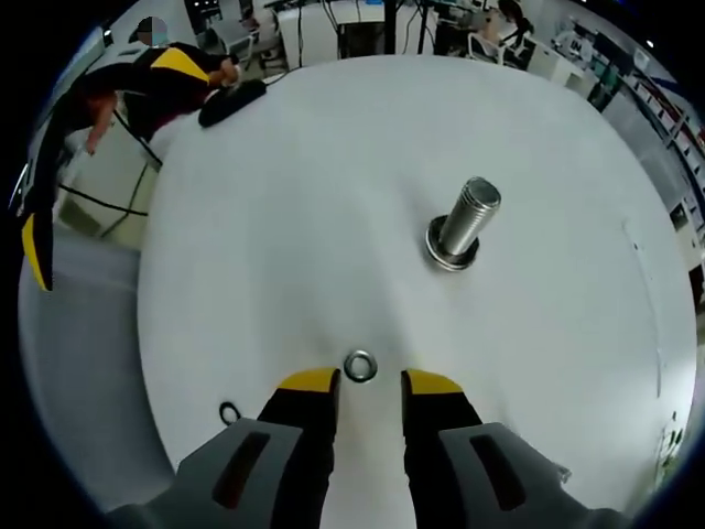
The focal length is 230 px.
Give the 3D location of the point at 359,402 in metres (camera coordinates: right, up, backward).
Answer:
(-0.001, -0.077, -0.121)

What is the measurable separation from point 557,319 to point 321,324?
17.7 centimetres

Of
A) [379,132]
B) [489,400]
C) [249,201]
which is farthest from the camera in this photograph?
[379,132]

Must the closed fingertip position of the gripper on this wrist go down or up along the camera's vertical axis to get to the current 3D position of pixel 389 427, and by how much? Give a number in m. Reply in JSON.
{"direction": "down", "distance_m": 0.031}

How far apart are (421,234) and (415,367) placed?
8.8cm

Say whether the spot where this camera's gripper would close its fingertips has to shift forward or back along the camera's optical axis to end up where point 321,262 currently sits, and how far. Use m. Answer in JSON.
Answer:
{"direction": "forward", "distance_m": 0.027}

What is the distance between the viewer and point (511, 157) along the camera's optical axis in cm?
18.9

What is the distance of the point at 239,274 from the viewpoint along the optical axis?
15.1 centimetres

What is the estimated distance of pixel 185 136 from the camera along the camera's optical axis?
23.3 cm

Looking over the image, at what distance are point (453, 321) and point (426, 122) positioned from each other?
0.20m

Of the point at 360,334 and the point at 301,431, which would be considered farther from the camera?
the point at 360,334

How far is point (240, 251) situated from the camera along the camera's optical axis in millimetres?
158

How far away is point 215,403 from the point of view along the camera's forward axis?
0.391 feet

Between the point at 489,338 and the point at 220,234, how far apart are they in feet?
0.70

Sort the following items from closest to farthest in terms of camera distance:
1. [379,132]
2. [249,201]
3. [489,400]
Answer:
1. [489,400]
2. [249,201]
3. [379,132]

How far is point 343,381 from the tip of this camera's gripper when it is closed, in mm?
15

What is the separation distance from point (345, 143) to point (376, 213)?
8.5cm

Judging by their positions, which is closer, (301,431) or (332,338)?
(301,431)

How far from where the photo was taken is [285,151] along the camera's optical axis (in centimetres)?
19.4

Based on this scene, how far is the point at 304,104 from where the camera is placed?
0.23 metres

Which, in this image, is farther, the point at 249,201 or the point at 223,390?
the point at 249,201

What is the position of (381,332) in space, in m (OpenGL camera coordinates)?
(0.012, -0.037, -0.136)

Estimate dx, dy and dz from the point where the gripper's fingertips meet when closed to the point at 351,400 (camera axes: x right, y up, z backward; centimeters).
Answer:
(-0.9, -1.4, 0.3)

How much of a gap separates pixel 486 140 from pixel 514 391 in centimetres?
23.7

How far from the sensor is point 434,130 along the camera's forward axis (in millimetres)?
200

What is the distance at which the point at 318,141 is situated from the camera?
0.644 feet

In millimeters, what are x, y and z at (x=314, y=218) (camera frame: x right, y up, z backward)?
(-34, 37, -165)
